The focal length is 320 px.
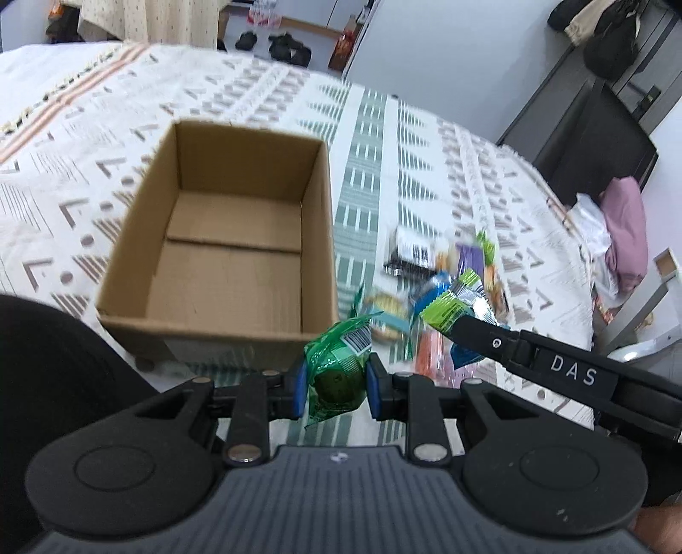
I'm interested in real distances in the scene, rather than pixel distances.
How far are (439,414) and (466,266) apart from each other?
0.292 m

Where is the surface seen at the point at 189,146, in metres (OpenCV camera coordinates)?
(-0.150, -0.138, 0.274)

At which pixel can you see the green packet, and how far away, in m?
(339,366), 0.133 m

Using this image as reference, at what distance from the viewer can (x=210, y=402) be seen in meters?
0.086

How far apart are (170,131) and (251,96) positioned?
12.66 inches

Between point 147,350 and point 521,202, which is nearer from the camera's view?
point 147,350

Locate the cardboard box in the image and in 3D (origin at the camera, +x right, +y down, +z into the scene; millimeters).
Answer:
[222, 264], at (-110, -18, 290)

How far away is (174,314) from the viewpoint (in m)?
0.251

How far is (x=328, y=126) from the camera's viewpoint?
1.622ft

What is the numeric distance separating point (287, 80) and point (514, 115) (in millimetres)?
1460

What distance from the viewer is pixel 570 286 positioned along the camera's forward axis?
1.468 feet

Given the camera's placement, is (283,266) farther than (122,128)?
No

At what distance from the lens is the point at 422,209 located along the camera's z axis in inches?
17.59

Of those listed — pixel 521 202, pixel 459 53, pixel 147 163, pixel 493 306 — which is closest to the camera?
pixel 147 163

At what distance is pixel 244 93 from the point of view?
1.613 ft

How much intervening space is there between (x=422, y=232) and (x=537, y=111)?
4.832ft

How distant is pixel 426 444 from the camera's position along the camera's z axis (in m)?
0.062

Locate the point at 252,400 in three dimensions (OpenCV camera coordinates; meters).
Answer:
(-0.024, 0.033, 0.083)

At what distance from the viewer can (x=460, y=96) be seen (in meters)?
1.380
